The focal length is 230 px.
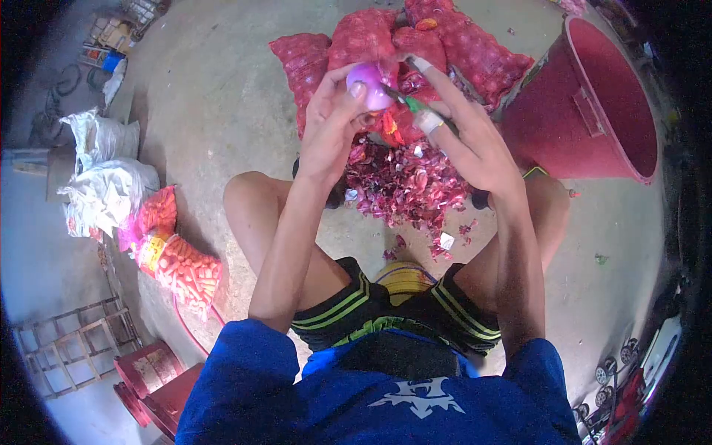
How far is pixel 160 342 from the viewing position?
46.86 inches

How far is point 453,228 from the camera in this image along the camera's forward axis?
75.4cm

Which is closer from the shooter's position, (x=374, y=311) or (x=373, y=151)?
(x=374, y=311)

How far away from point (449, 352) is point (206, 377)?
1.254 ft

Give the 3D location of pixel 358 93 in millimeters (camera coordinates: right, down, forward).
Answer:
(10, -126, 197)

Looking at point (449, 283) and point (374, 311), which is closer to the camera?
point (449, 283)

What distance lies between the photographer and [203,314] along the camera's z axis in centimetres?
86.9

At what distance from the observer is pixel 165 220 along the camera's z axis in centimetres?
85.9

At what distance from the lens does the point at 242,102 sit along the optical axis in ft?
2.891

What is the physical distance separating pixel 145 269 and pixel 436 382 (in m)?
1.218

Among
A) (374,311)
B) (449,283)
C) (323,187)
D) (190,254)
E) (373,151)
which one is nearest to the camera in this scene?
(323,187)

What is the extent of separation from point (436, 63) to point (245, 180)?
2.537 feet

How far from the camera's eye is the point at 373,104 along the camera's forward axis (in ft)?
0.705

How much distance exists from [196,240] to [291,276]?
0.995 metres

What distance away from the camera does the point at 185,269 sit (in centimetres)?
82.1

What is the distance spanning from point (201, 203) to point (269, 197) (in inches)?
33.66

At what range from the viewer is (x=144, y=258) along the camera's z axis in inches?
28.83

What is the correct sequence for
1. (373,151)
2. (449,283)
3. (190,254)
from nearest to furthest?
(449,283), (373,151), (190,254)

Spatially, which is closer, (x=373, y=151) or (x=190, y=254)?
(x=373, y=151)

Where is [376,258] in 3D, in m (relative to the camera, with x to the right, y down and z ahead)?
(0.104, 0.129, 0.821)

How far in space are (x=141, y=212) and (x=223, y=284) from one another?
1.893ft

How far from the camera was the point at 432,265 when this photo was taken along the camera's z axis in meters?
0.777

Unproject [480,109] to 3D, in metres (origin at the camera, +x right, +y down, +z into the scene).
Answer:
(0.139, -0.119, 0.189)
